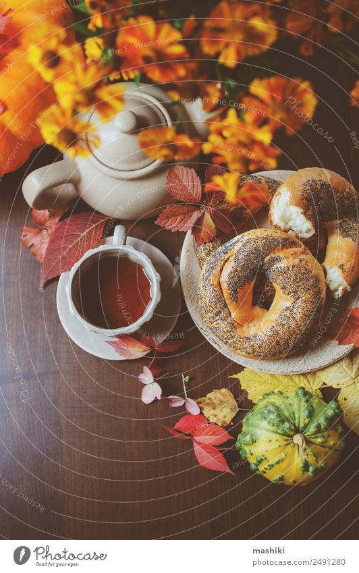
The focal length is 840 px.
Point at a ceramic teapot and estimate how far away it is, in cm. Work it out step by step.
Position in the image: (115, 162)
Edges: (38, 208), (184, 108)
Apparent size = √((184 − 38)² + (208 − 108)²) = 177 px
Real size ≈ 17.9 cm
Depth = focal length × real size ÷ apparent size = 840 × 17.9 ÷ 177 = 84.9 cm
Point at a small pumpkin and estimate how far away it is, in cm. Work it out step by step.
Position in the image: (292, 437)
Edges: (235, 445), (342, 429)
Apparent size = √((342 − 235)² + (445 − 429)²) = 108 px
Real size ≈ 10.7 cm
Depth = focal length × real size ÷ apparent size = 840 × 10.7 ÷ 108 = 83.2 cm
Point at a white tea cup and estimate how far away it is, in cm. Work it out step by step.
Position in the image: (119, 252)
Edges: (105, 334), (121, 226)
Apparent size = √((121 − 105)² + (334 − 226)²) = 109 px
Real size ≈ 11.0 cm
Depth = focal length × real size ÷ apparent size = 840 × 11.0 ÷ 109 = 84.8 cm
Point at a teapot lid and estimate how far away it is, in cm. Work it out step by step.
Position in the image: (127, 131)
Edges: (104, 165), (152, 96)
Apparent size = √((152 − 104)² + (165 − 96)²) = 84 px
Real size ≈ 8.3 cm
Depth = focal length × real size ÷ apparent size = 840 × 8.3 ÷ 84 = 83.0 cm
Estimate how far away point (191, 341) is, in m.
0.892
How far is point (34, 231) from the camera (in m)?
0.905
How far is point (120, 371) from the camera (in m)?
0.891
